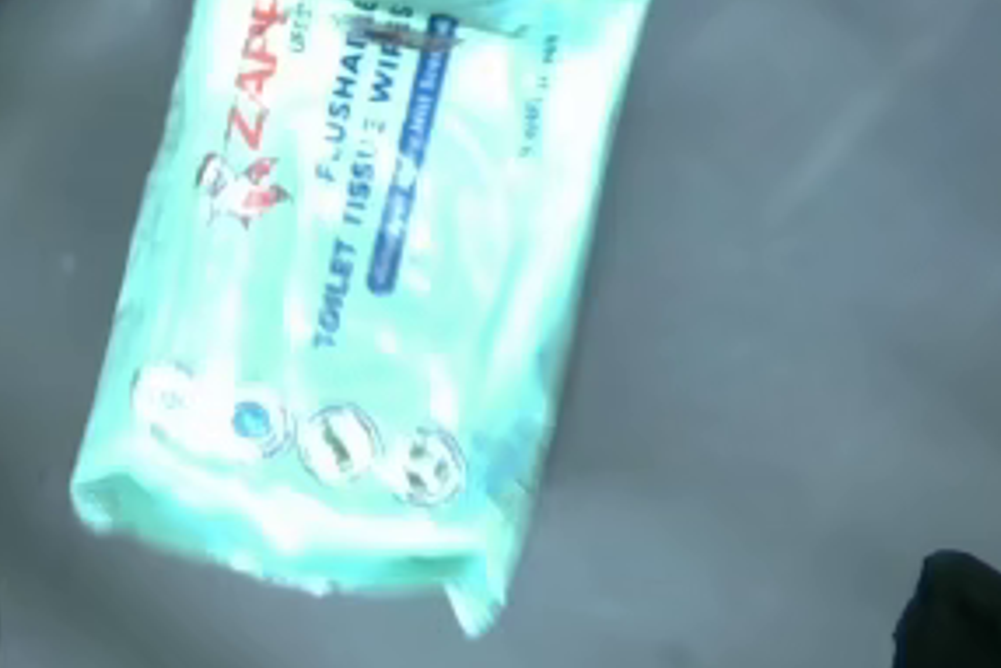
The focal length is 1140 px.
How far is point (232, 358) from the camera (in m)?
0.20
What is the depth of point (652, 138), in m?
0.21
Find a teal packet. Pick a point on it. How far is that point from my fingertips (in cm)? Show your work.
Where the fingertips would meet: at (425, 605), depth ≈ 9.5 cm
Teal packet: at (365, 229), depth ≈ 19.4 cm
Forward = object depth − fingertip depth = 19.4 − 9.5 = 9.9 cm
Right of the fingertips ≈ -1.1 cm
Down from the fingertips ≈ -2.9 cm
Total distance = √(forward² + right² + down²) = √(9.9² + (-1.1)² + (-2.9)²) = 10.4 cm
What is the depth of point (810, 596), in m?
0.21
